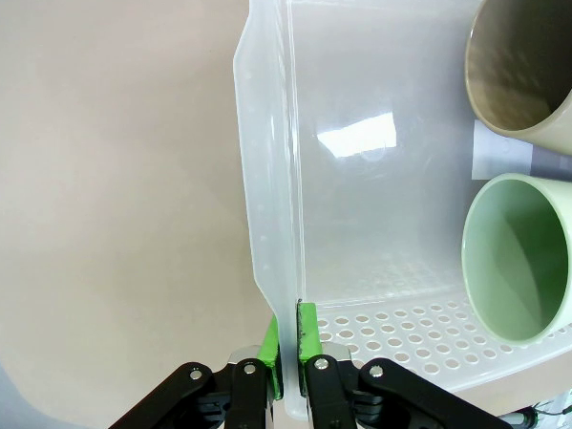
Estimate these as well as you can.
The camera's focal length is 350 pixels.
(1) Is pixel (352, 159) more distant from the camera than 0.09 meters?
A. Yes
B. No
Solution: A. Yes
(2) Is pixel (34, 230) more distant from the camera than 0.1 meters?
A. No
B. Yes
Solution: B. Yes
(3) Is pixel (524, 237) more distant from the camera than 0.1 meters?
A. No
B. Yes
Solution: B. Yes
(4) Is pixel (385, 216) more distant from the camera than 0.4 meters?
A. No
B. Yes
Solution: A. No
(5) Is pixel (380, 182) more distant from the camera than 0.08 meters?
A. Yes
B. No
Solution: A. Yes
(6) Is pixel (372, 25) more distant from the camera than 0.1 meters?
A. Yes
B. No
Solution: A. Yes
